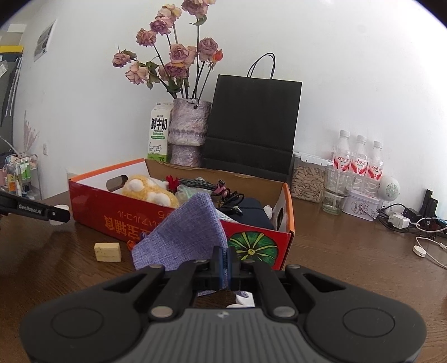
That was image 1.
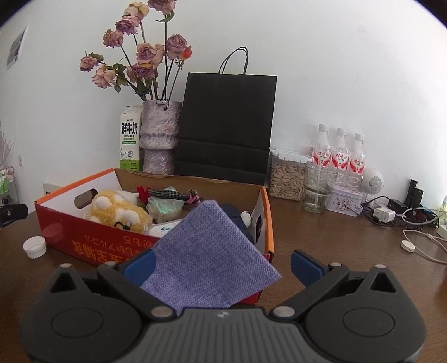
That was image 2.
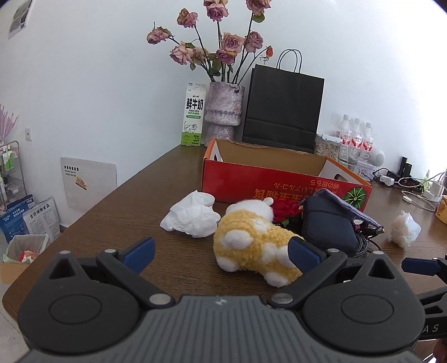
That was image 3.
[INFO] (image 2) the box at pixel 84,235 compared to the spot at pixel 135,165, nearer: the box at pixel 84,235
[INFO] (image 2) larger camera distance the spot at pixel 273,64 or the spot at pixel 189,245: the spot at pixel 273,64
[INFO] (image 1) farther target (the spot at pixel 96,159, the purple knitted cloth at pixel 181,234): the spot at pixel 96,159
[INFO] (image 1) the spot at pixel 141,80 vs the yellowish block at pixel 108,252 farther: the spot at pixel 141,80
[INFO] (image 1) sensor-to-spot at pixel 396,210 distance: 0.543 m
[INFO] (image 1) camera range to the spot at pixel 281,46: 0.540 m
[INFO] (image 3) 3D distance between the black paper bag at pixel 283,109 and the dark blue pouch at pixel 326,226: 0.552 m
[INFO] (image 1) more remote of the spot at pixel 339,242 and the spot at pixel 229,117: the spot at pixel 229,117
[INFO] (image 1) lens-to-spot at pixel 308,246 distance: 0.328 m
